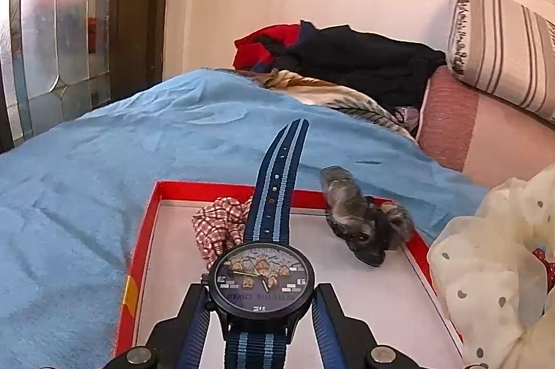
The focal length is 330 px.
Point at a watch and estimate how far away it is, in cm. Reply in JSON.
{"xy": [259, 283], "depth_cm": 11.7}
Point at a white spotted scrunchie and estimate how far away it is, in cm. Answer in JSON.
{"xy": [472, 252], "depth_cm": 11.5}
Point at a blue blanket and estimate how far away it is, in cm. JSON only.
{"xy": [0, 280], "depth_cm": 21.0}
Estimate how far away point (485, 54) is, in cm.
44.9
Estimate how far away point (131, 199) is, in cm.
32.9
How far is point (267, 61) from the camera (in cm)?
73.7
